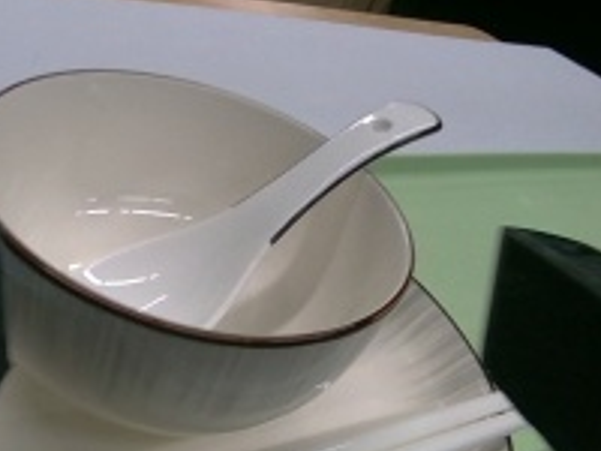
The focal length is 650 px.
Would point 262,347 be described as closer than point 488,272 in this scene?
Yes

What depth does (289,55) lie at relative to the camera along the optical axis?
1.704 ft

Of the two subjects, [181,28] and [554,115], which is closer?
[181,28]

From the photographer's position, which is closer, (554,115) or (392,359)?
(392,359)

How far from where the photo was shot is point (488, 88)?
0.616 metres

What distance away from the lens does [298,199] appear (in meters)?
0.203

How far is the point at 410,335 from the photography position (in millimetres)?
242

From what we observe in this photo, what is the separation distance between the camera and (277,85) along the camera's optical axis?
46.2 centimetres

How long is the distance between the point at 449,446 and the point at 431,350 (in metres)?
0.038

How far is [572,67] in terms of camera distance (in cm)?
75.8

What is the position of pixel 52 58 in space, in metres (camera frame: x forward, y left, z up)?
(0.382, 0.151, 0.102)

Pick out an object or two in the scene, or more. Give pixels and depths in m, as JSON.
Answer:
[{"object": "white ceramic soup spoon", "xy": [250, 230], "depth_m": 0.204}]

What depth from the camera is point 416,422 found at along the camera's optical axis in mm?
216

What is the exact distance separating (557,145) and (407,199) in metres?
0.224

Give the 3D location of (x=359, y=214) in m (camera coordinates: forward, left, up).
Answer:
(0.222, -0.018, 0.003)

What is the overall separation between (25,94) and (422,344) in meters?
0.158

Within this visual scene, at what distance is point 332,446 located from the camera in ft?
0.683
